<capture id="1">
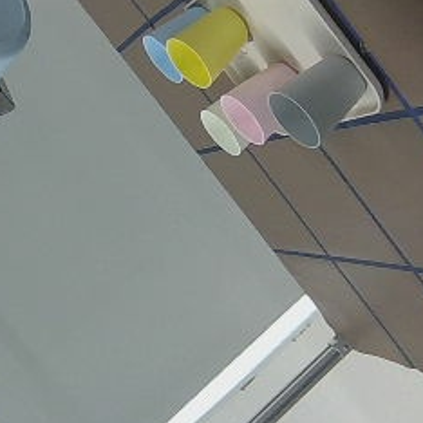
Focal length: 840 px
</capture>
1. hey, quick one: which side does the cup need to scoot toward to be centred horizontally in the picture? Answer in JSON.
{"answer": "left"}
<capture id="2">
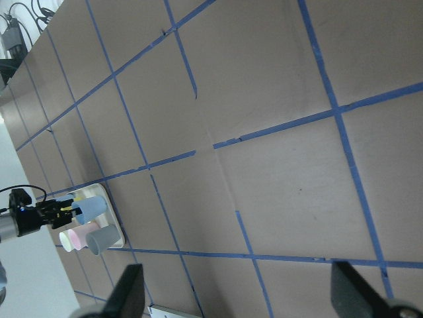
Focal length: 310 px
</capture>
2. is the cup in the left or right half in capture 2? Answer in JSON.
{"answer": "left"}
